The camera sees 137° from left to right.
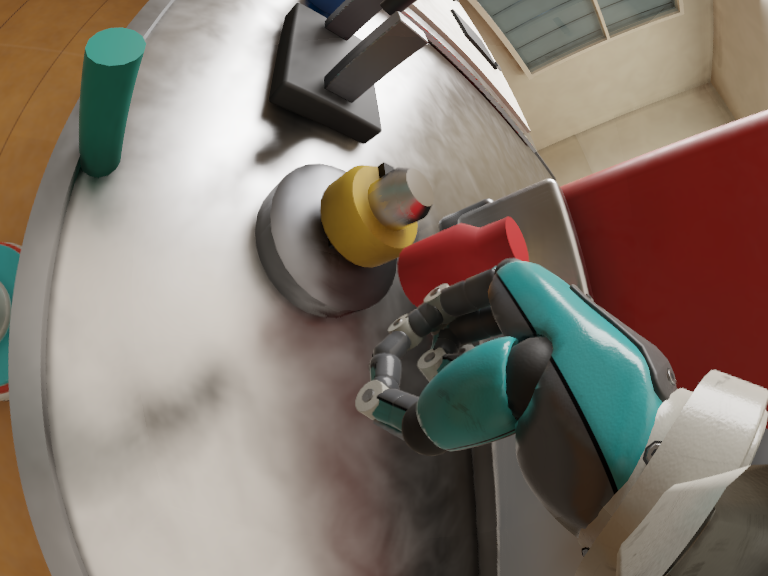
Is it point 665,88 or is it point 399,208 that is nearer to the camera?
point 399,208

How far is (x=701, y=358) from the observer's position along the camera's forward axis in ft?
0.607

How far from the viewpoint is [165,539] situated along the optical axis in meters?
0.109

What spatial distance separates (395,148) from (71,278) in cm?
35.8

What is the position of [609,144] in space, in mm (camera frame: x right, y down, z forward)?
(2746, -1748, 2953)

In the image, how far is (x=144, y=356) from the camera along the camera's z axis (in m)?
0.139

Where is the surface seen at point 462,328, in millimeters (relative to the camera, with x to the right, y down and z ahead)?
(26, 14, 104)

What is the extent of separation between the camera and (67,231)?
0.115 metres

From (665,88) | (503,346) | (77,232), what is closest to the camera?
(503,346)

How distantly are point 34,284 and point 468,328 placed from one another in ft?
0.665

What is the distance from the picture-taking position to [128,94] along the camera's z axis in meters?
0.098

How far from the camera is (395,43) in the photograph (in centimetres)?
21.4

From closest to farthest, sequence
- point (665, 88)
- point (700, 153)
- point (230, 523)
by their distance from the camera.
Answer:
point (230, 523) < point (700, 153) < point (665, 88)

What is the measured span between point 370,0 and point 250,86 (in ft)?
0.580

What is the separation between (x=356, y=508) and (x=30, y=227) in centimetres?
28.3

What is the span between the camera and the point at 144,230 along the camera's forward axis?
0.153 m

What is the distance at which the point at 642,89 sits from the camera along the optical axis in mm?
2308

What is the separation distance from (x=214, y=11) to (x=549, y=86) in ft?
11.395

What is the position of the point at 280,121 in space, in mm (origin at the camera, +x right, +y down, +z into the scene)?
(-93, -149, 250)

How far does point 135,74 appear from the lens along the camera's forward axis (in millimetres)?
91

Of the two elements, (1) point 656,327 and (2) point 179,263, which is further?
(1) point 656,327

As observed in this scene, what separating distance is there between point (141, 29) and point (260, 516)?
37.4 cm

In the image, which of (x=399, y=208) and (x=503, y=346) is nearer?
(x=503, y=346)
